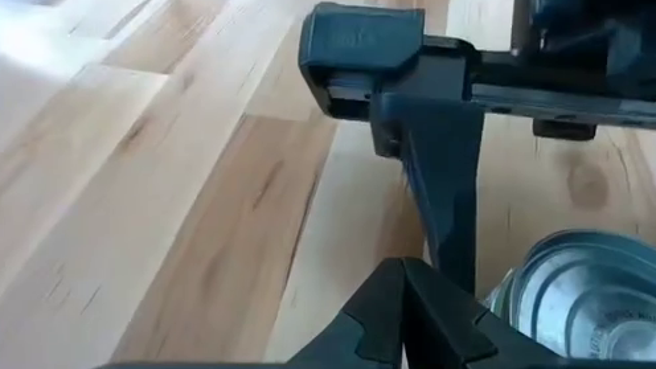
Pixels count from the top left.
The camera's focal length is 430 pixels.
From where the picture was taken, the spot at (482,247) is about 152mm away.
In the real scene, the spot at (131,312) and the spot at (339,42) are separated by 104mm, point to point.
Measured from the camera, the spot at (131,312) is 139mm away.
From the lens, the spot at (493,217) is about 161mm away.
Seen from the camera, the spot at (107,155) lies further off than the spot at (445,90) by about 67mm.
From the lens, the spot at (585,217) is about 160mm away.
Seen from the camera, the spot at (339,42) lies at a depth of 118mm.
